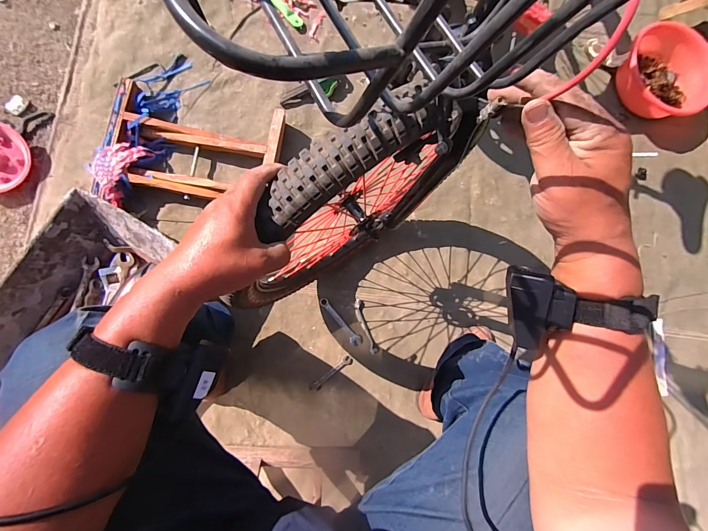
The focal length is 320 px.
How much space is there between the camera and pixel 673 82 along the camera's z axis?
36.94 inches

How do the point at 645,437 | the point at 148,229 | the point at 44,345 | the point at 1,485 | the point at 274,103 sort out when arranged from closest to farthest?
the point at 1,485 → the point at 645,437 → the point at 44,345 → the point at 148,229 → the point at 274,103

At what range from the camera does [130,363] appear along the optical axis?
0.811ft

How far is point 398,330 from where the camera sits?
79.8 centimetres

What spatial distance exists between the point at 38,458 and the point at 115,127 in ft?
2.391

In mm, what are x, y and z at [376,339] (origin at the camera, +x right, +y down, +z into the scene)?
(54, 181, 790)

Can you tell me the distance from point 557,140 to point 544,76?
0.045 metres

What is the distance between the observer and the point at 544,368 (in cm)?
28.5

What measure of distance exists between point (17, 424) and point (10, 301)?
61.1cm

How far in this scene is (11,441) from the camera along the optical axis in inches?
8.56

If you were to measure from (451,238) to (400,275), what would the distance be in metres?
0.167

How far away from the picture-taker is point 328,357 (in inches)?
30.71

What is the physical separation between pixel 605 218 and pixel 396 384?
25.22 inches

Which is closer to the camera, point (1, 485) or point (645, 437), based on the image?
point (1, 485)

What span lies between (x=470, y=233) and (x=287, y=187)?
64.4cm

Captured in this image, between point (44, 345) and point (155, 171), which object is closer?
point (44, 345)

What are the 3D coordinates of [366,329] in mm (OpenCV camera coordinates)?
(30, 157, 792)

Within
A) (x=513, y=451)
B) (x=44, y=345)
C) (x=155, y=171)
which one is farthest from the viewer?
(x=155, y=171)

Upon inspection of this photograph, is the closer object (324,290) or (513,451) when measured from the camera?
(513,451)

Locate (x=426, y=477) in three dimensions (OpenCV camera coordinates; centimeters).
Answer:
(8.7, 25.3, 38.6)

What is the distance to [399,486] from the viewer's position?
1.324 ft

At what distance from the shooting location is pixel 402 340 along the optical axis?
79.3cm

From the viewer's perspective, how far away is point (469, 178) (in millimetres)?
862
